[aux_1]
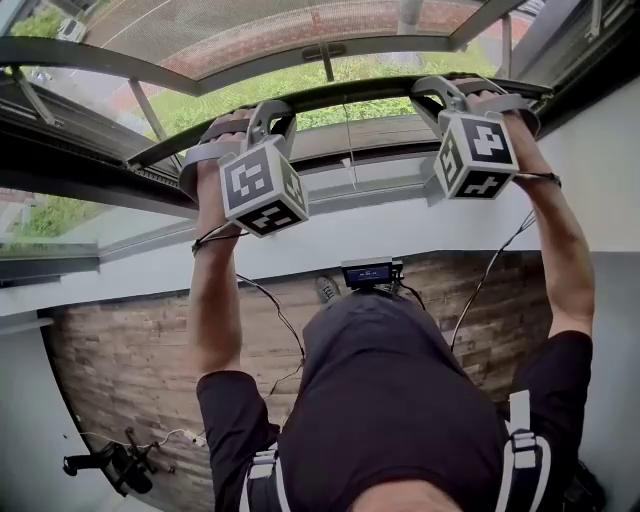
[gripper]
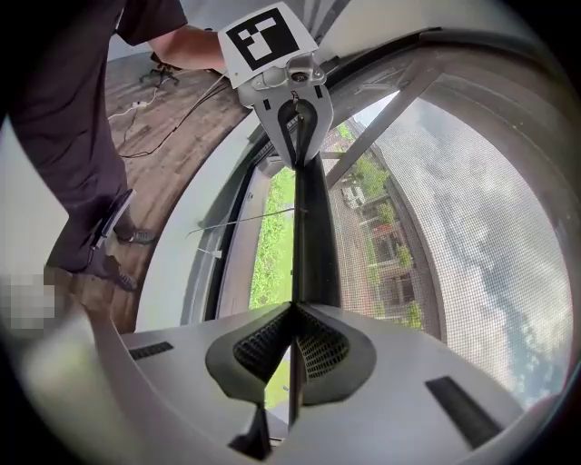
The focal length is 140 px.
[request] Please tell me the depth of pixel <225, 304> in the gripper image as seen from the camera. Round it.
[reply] 29 centimetres
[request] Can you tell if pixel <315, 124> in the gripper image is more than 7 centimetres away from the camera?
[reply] Yes
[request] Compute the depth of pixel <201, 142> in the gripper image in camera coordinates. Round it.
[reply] 129 centimetres
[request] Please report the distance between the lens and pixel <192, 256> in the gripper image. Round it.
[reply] 92 centimetres
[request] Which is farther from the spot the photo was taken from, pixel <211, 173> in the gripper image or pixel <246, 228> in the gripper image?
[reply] Pixel <211, 173> in the gripper image
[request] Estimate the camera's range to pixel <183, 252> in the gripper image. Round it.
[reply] 87 centimetres
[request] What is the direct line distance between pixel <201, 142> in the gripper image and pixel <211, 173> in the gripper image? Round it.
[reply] 57 centimetres
